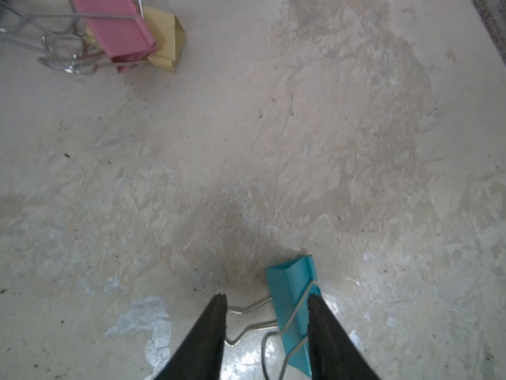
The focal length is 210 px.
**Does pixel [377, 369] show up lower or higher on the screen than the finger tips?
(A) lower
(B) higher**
A

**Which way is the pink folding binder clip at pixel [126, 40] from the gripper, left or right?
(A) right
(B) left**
B

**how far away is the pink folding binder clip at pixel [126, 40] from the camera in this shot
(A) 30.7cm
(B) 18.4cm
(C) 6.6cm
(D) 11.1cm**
D

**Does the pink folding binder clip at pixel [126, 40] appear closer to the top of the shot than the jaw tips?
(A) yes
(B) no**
A

